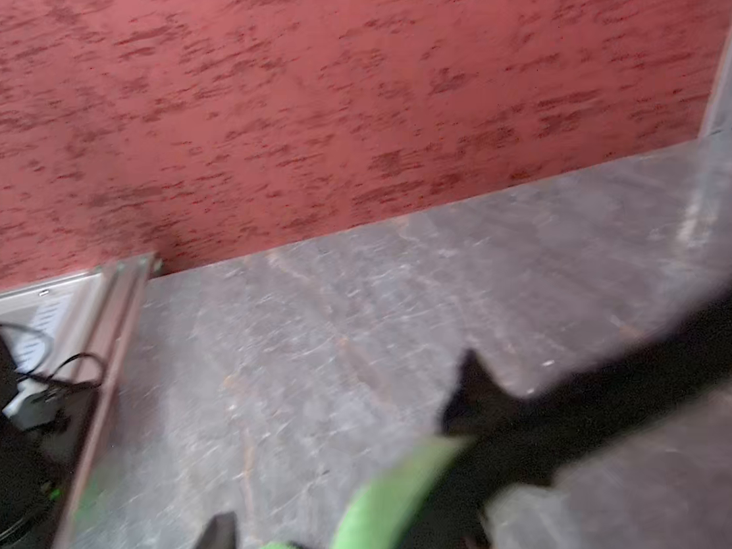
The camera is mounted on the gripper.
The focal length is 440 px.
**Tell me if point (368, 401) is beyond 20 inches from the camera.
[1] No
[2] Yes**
1

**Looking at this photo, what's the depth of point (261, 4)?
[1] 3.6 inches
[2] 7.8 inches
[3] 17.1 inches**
3

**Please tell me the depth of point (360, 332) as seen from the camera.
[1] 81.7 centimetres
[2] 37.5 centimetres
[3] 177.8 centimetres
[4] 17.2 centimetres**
2

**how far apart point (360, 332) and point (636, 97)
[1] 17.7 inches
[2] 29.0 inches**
1

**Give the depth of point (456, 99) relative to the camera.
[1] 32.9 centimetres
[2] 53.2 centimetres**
2

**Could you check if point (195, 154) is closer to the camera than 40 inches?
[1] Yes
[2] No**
1

